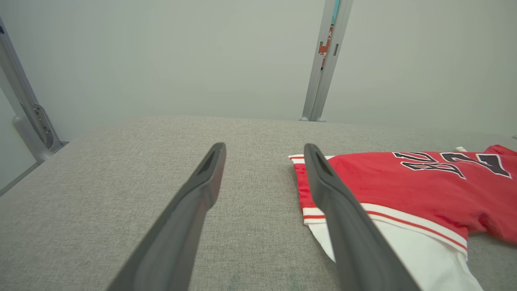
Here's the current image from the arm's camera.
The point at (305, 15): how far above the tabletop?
18.8 cm
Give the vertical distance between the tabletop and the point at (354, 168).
2.7 cm
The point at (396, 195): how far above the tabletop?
2.5 cm
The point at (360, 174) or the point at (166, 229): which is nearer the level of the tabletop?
The point at (360, 174)
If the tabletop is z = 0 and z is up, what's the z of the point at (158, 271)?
11.9 cm
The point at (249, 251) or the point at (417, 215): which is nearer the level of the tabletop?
The point at (249, 251)
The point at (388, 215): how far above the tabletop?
2.0 cm
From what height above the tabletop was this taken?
17.9 cm
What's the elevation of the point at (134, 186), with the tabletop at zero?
0.0 cm
